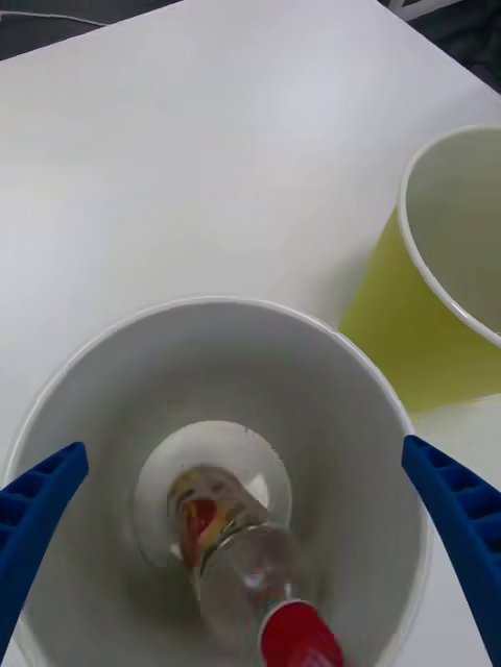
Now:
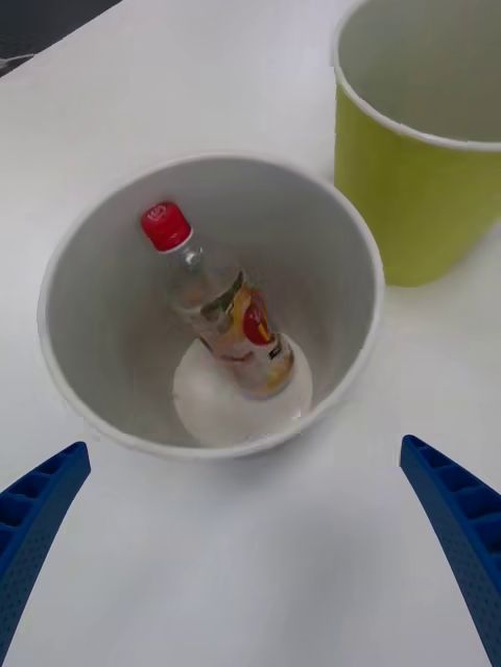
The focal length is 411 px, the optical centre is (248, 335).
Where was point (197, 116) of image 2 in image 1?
[213, 170]
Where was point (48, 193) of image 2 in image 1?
[28, 222]
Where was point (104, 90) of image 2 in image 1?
[114, 113]
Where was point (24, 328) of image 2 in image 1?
out of view
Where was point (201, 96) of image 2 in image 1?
[221, 148]
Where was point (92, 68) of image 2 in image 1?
[104, 83]
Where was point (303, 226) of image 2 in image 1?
[335, 396]
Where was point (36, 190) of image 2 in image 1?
[14, 215]
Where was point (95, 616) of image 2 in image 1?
out of view
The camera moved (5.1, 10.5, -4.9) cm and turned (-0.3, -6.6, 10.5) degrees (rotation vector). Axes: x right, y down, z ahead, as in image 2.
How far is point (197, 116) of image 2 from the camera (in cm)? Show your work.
Match in image 1: (213, 170)
Lens distortion: small
Corrected for the turn = (213, 170) rotated by (0.3, 6.6, -10.5) degrees = (231, 174)
Shift in y = 174 - 116 = 58 px
Pixels from centre = 174 - 335 = -161 px
Depth = (focal length · move down - pixels from centre · move ahead) / shift = (411 · 10.5 - (-161) · (-4.9)) / 58 = (4315.5 - 788.9) / 58 = 3526.6 / 58 = 60.8 cm
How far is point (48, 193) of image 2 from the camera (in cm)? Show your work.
Match in image 1: (28, 222)
Lens distortion: small
Corrected for the turn = (28, 222) rotated by (0.3, 6.6, -10.5) degrees = (69, 262)
Shift in y = 262 - 193 = 69 px
Pixels from centre = 262 - 335 = -73 px
Depth = (focal length · move down - pixels from centre · move ahead) / shift = (411 · 10.5 - (-73) · (-4.9)) / 69 = (4315.5 - 357.7) / 69 = 3957.8 / 69 = 57.4 cm
